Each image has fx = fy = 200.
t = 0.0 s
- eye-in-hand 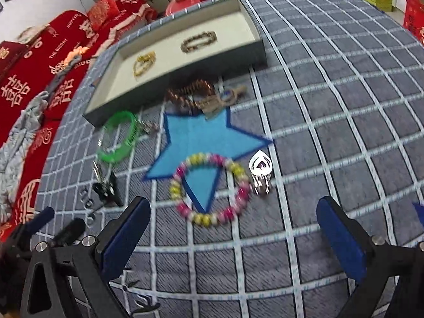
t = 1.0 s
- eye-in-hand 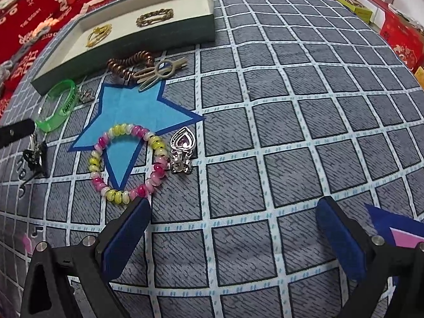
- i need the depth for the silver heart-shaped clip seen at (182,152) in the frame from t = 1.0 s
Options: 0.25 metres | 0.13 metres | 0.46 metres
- 0.13 metres
